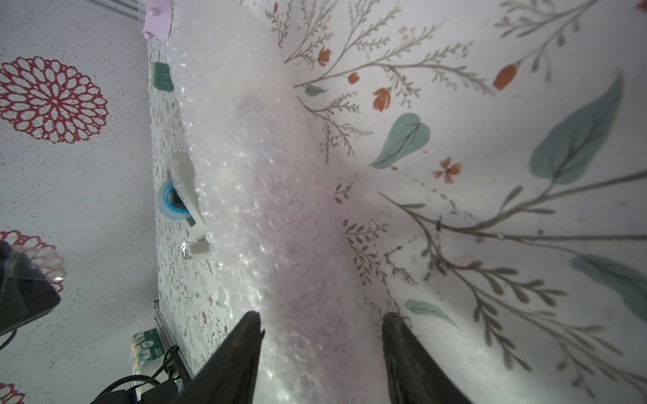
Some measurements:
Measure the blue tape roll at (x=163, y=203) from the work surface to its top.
It stands 0.062 m high.
